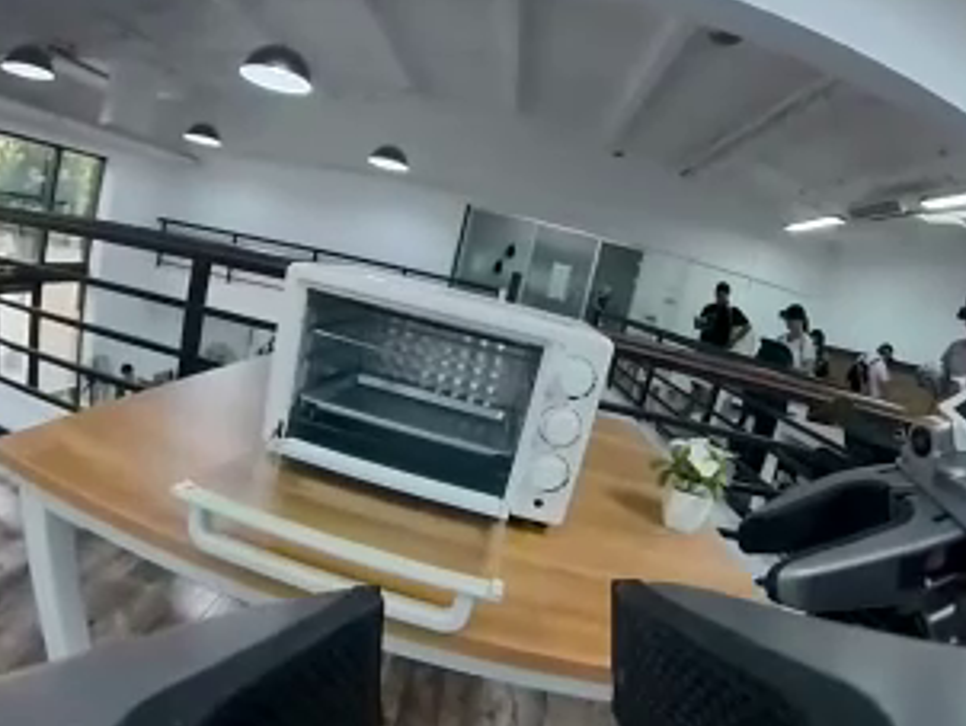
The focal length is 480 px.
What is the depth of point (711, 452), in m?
0.715
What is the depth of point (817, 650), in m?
0.060
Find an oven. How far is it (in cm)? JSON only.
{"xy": [433, 398], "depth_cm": 84.6}
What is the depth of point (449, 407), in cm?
83.3
